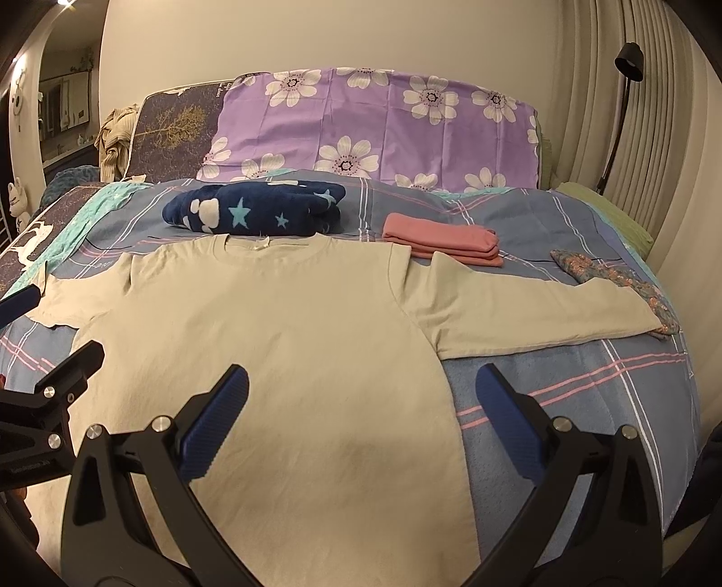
(1) How much is the distance from pixel [380, 509] to pixel [224, 335]?
Options: 671 mm | 383 mm | 219 mm
Solution: 219 mm
(2) is pixel [380, 509] further away than 60 mm from cam
Options: No | Yes
Solution: Yes
(3) I want to know how far pixel [224, 335] is from the camera.
Options: 131 mm | 518 mm | 261 mm
Solution: 261 mm
(4) Which is nearer to the camera, would you say: pixel [205, 363] or pixel [192, 95]?
Options: pixel [205, 363] | pixel [192, 95]
Solution: pixel [205, 363]
(5) Which object lies further away from the lens, pixel [470, 269] or pixel [192, 372]?
Options: pixel [192, 372] | pixel [470, 269]
Solution: pixel [470, 269]
(6) Find the distance between pixel [370, 452] and the camera.
Options: 42 mm | 183 mm | 20 mm | 88 mm
Solution: 183 mm
